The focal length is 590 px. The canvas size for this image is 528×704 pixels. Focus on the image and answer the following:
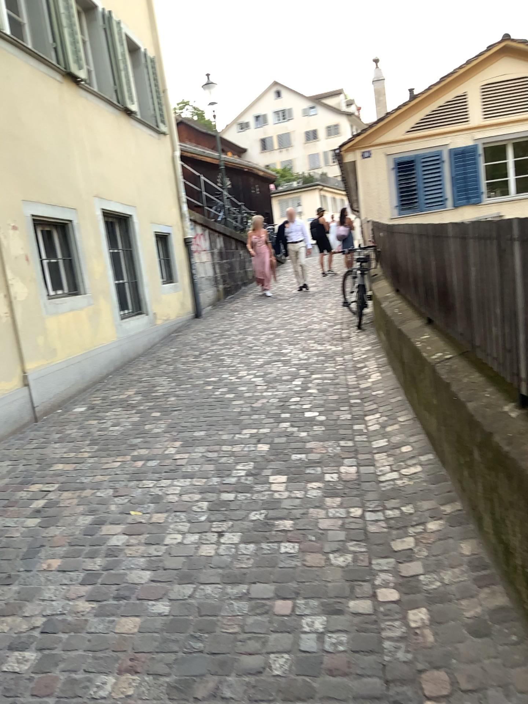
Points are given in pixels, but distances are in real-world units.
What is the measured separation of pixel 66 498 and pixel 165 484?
57 centimetres

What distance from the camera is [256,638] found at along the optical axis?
6.86 feet

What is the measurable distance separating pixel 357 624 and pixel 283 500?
1035mm

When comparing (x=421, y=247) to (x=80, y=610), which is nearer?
(x=80, y=610)

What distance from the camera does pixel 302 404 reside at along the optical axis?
15.3 feet

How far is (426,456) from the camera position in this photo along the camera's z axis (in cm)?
328

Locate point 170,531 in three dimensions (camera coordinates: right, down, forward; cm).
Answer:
(-47, 89, 289)

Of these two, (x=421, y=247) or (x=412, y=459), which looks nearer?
(x=412, y=459)

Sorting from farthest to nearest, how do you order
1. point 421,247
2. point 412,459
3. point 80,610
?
point 421,247
point 412,459
point 80,610

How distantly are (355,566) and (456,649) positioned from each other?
0.60 metres

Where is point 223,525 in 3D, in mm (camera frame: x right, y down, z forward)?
(-209, 866, 2900)

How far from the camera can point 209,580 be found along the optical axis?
246cm

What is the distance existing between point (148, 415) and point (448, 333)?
2.62m

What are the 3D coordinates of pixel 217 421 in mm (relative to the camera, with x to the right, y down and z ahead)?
(-365, 540, 4480)

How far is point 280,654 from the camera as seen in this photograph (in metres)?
2.00

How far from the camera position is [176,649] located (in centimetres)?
207

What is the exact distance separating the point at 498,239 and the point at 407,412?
215 centimetres

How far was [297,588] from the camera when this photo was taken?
92.4 inches

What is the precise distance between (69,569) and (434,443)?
196 cm

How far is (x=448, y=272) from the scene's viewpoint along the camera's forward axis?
9.61ft

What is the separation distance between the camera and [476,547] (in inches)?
93.3

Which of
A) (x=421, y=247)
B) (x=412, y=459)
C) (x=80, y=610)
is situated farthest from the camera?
(x=421, y=247)
